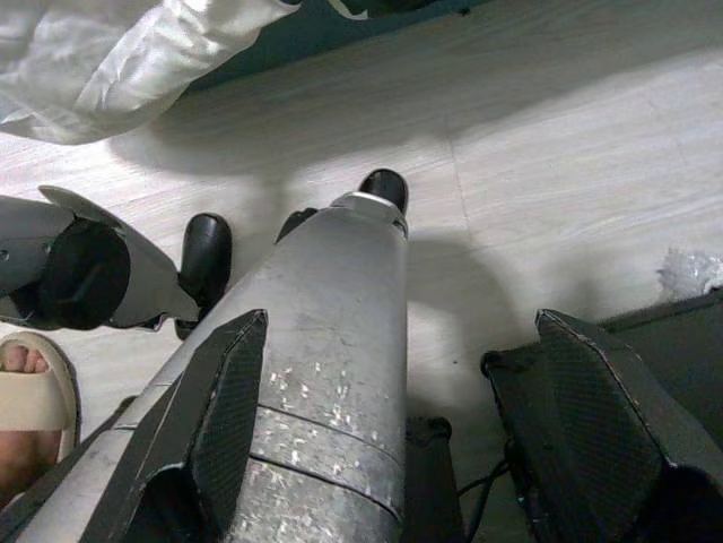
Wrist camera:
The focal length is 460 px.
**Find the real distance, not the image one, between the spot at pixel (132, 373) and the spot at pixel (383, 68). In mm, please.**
It's about 550 mm.

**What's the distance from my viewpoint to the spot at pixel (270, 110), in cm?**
It's 60.7 cm away.

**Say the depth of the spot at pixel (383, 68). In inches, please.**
Approximately 23.3 in.

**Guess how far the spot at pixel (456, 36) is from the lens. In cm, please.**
It's 58.3 cm away.

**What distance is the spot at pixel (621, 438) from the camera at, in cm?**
Close to 7.5 cm.

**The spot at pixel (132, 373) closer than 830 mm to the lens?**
Yes

